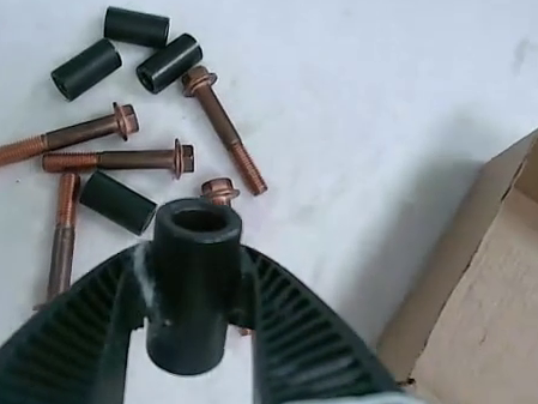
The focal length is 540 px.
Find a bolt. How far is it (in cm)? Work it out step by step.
Location: (221, 190)
Edges: (201, 191), (239, 191)
Apparent span = 239 − 201 = 38 px
Physical span ≈ 1.9 cm
Depth = focal length × physical span / apparent span = 540 × 1.9 / 38 = 27.0 cm
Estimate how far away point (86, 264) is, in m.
0.26
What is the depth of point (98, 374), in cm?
9.1
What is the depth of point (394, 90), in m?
0.32
